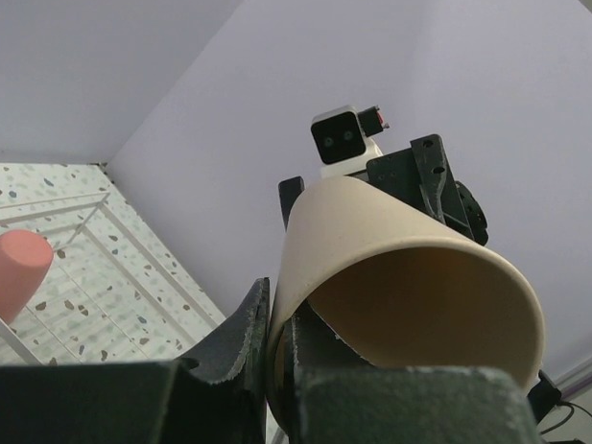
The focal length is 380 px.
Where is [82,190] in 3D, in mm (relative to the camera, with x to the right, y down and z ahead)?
(-447, -66, 784)

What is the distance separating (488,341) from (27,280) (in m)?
0.44

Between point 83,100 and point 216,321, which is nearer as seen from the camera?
point 83,100

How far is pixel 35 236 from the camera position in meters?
0.41

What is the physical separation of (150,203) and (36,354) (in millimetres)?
494

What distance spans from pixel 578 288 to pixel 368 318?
74.6cm

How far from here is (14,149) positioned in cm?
69.0

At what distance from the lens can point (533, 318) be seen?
11.0cm

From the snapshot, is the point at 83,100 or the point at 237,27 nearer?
the point at 83,100

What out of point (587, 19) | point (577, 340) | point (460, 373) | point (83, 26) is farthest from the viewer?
point (577, 340)

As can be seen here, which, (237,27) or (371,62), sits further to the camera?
(237,27)

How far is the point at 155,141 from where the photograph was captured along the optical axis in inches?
35.87

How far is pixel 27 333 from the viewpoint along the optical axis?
496mm

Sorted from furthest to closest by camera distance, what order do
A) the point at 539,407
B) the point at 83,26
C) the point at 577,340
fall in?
1. the point at 577,340
2. the point at 83,26
3. the point at 539,407

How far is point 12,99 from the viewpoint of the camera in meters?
0.61

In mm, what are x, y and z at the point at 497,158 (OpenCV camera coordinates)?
(395, -124, 722)

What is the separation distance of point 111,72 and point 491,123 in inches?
29.00

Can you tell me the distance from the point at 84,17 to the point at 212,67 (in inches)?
12.06

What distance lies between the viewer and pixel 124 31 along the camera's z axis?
0.65 metres

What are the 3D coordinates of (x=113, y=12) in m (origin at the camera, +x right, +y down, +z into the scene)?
(-0.298, -0.342, 0.610)

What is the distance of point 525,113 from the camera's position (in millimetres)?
698

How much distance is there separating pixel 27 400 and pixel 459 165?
0.80 meters

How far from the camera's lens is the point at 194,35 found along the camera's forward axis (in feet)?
2.59
